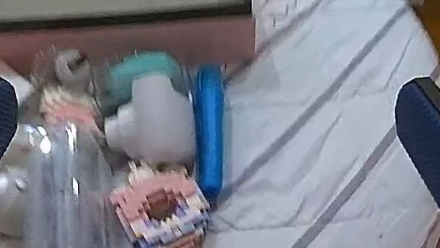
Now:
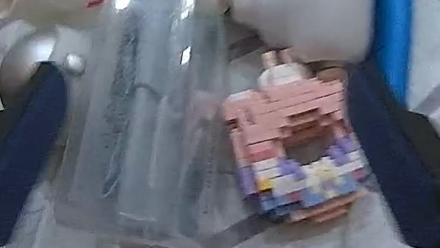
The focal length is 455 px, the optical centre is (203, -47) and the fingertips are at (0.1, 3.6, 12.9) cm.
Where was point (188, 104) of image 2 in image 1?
[83, 197]
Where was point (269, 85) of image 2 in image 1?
[133, 181]
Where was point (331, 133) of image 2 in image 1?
[175, 201]
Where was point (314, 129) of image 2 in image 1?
[167, 201]
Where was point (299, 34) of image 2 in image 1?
[146, 150]
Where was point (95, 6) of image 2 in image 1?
[26, 152]
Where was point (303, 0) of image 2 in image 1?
[143, 131]
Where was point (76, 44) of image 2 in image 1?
[19, 174]
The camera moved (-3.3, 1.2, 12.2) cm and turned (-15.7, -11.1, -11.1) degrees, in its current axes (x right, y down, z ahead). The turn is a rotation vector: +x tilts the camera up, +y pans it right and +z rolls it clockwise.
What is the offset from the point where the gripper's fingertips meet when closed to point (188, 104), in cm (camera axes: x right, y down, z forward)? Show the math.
Same point in image 1: (83, 197)
Lens distortion: too large to triangulate
Depth ≈ 12.4 cm
Right of the camera ≈ -0.4 cm
Down from the camera ≈ 4.3 cm
From the fingertips = (right, down, depth) - fingertips = (-0.4, 4.3, 12.4) - (0.1, 3.6, 12.9) = (-0.5, 0.7, -0.5) cm
Between the fingers? yes
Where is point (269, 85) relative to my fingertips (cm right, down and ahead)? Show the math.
Same point in image 1: (133, 181)
Lens distortion: too large to triangulate
Depth ≈ 15.7 cm
Right of the camera ≈ 2.4 cm
Down from the camera ≈ 4.7 cm
From the fingertips = (right, down, depth) - fingertips = (2.4, 4.7, 15.7) - (0.1, 3.6, 12.9) = (2.3, 1.1, 2.8) cm
Between the fingers? no
